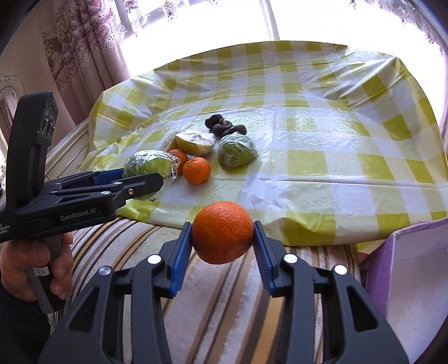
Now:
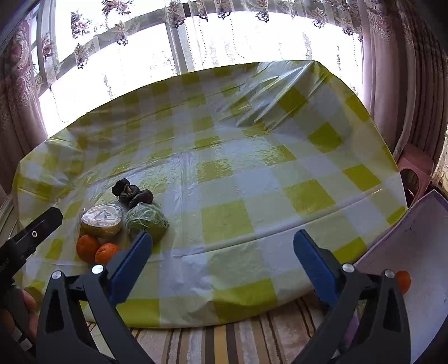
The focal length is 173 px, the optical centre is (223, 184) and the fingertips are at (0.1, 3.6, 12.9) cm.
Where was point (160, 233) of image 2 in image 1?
[249, 159]
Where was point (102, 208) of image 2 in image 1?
[195, 132]
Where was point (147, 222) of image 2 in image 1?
[242, 146]
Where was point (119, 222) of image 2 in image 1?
[212, 144]
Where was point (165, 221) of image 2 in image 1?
[256, 150]
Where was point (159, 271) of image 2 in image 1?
[243, 187]
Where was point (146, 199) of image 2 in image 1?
[241, 131]
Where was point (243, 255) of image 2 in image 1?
[317, 191]
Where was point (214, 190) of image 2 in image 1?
[300, 139]
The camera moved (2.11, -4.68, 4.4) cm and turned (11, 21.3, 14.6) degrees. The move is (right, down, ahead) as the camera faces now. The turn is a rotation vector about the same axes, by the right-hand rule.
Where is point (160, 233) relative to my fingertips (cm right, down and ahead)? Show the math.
Same point in image 1: (249, 159)
Lens distortion: too large to triangulate
Depth ≈ 19.8 cm
Right of the camera ≈ -7.8 cm
Down from the camera ≈ 6.1 cm
From the fingertips = (right, down, depth) − fingertips = (-7.8, 6.1, 19.8) − (0.1, 3.6, 12.9) = (-7.9, 2.5, 6.9) cm
Between the fingers? no
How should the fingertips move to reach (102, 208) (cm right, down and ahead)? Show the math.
Same point in image 1: (195, 132)
Lens distortion: too large to triangulate
Depth ≈ 21.2 cm
Right of the camera ≈ -18.1 cm
Down from the camera ≈ 3.6 cm
From the fingertips = (right, down, depth) − fingertips = (-18.1, 3.6, 21.2) − (0.1, 3.6, 12.9) = (-18.2, 0.0, 8.3) cm
Between the fingers? no
